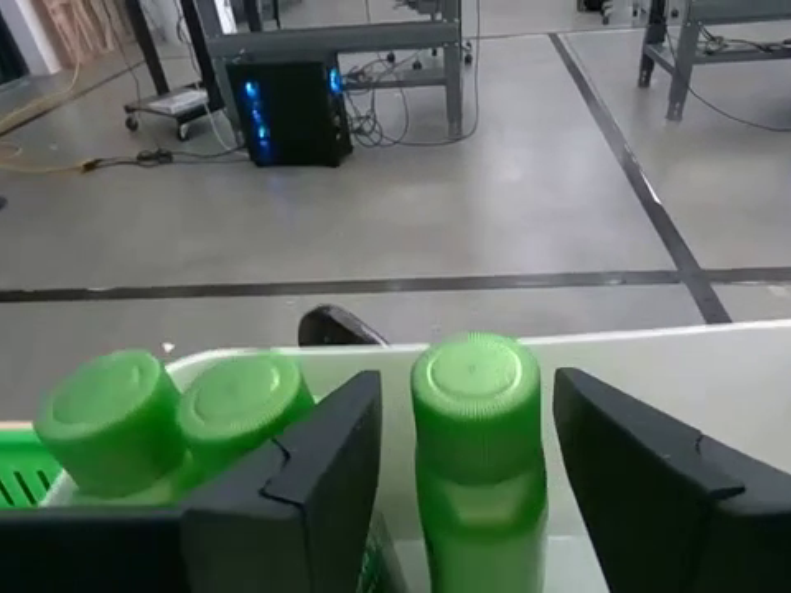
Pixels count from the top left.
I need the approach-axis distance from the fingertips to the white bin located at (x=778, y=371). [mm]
16
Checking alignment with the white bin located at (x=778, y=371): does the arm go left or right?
right
